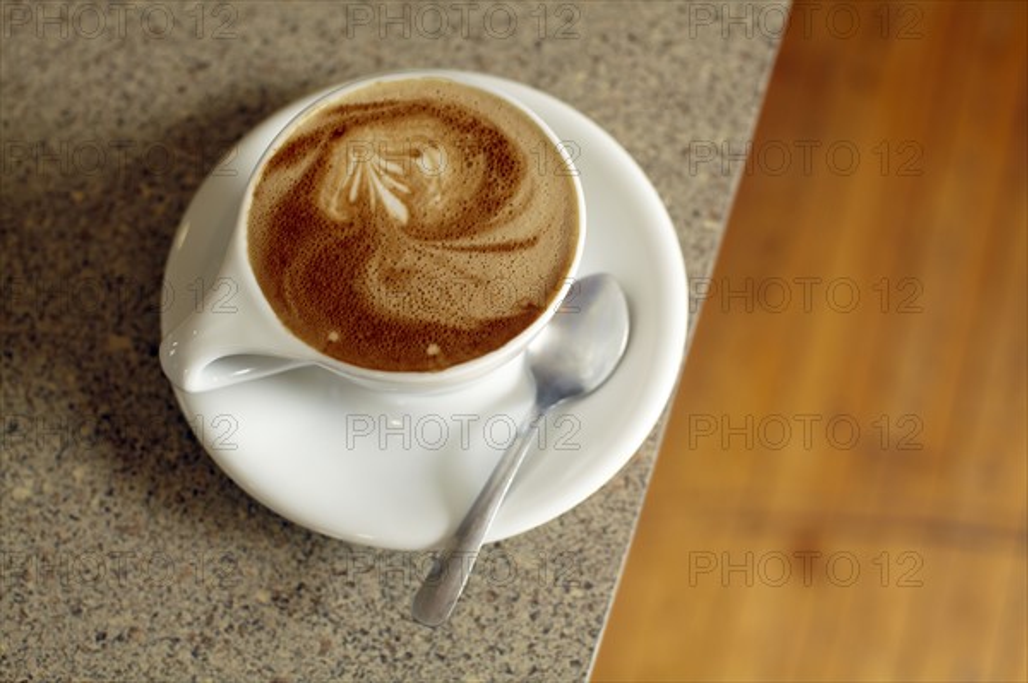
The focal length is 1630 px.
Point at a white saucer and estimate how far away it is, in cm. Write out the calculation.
Position in the image: (439, 432)
Edge pixels: (203, 442), (686, 308)
Size in pixels = sqrt((686 - 203)^2 + (442 - 308)^2) = 501 px
True size ≈ 14.4 cm
Distance = focal length * true size / size in pixels = 1630 * 14.4 / 501 = 46.9 cm
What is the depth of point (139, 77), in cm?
53.2
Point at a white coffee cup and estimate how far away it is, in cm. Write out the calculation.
Position in the image: (280, 348)
Edge pixels: (163, 365), (581, 194)
Size in pixels = sqrt((581 - 163)^2 + (365 - 194)^2) = 452 px
True size ≈ 12.2 cm
Distance = focal length * true size / size in pixels = 1630 * 12.2 / 452 = 44.0 cm
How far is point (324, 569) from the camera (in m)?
0.48
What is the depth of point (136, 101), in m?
0.53
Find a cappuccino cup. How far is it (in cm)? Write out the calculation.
Position in the image: (393, 240)
Edge pixels: (160, 356), (564, 154)
Size in pixels = sqrt((564 - 160)^2 + (356 - 154)^2) = 452 px
True size ≈ 12.5 cm
Distance = focal length * true size / size in pixels = 1630 * 12.5 / 452 = 45.1 cm
